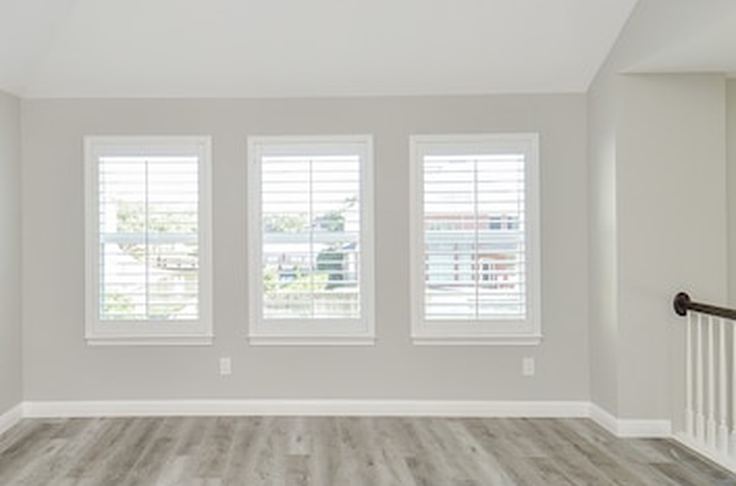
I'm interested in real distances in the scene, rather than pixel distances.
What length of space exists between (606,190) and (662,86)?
767 mm

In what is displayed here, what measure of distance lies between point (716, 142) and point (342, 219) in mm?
2600

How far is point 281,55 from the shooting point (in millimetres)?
4166

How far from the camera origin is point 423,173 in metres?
4.60

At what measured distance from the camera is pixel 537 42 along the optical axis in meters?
4.27

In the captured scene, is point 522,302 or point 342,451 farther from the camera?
point 522,302

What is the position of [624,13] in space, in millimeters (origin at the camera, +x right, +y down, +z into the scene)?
(1670, -1522, 4086)

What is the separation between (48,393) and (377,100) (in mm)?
3430

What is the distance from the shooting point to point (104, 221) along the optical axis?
4.35m

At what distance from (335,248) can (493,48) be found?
1846 millimetres

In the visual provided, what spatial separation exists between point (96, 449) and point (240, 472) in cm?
105

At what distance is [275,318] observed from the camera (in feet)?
14.8

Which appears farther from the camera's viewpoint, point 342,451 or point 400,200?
point 400,200

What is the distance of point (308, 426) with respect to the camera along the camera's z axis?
4272 millimetres

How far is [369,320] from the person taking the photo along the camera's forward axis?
4.58 m

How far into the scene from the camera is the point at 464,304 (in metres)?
4.64

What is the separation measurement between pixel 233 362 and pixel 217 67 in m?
2.26

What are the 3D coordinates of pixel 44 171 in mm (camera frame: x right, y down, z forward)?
(-2518, -558, 4269)

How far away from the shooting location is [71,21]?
3738mm

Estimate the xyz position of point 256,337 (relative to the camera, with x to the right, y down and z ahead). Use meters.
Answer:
(-0.88, 0.74, 4.49)
